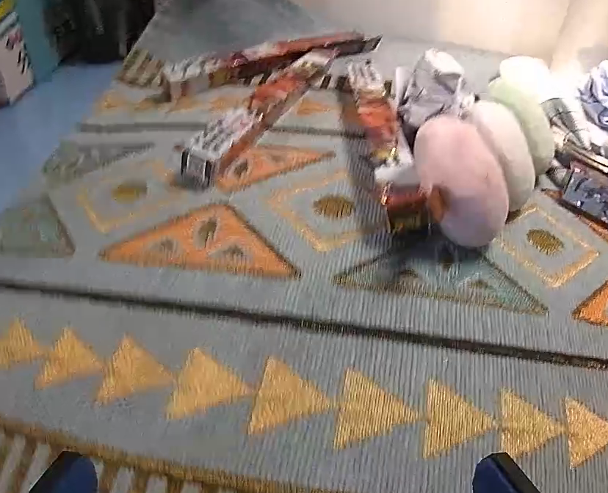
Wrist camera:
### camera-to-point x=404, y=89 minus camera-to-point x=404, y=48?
-12.5 centimeters

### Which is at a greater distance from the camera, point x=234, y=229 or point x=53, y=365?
point x=234, y=229

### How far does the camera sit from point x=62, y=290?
16.0 centimeters

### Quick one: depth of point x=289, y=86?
24.4 centimeters

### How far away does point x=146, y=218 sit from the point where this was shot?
18.9 centimeters

